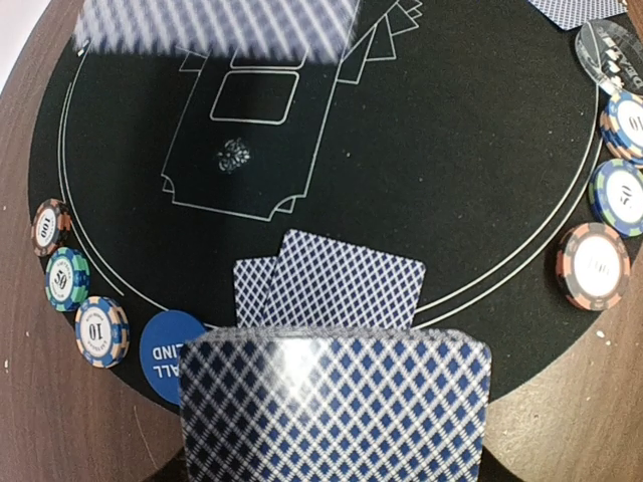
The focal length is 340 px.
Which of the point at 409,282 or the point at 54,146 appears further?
the point at 54,146

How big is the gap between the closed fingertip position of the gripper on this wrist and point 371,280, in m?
0.066

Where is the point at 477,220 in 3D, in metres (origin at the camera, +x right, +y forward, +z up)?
(0.065, 0.139, 0.014)

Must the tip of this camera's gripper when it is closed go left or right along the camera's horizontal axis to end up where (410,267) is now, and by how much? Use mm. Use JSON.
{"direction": "right", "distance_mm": 33}

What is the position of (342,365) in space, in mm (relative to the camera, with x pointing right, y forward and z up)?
(2, 60, -21)

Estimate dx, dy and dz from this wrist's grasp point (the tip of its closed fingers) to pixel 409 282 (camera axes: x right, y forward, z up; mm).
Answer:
(32, 46, 40)

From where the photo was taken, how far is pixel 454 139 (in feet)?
0.477

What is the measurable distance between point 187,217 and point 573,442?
0.228 meters

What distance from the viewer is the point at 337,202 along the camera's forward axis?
151 mm

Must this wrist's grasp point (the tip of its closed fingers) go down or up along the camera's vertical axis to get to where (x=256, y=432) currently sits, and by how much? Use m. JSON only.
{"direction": "up", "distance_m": 0.018}

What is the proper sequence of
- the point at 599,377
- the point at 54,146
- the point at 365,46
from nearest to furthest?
the point at 599,377
the point at 365,46
the point at 54,146

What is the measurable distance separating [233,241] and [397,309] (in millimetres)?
82

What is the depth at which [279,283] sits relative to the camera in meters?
0.145

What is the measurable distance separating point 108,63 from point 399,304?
0.271m

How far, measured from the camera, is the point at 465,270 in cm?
13.7

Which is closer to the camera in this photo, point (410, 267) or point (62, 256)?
point (410, 267)

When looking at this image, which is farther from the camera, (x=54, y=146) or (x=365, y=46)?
(x=54, y=146)

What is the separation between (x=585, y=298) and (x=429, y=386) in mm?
107

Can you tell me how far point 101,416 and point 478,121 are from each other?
27.2cm

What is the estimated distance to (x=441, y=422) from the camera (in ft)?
0.196

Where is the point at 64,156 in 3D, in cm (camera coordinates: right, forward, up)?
(-19.7, 19.1, 7.1)

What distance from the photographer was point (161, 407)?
0.155 meters

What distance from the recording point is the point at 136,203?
17.1 centimetres

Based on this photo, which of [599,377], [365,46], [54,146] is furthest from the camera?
[54,146]

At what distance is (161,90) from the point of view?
18.0 cm

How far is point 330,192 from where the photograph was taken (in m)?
0.152

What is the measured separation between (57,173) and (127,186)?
8.5 cm
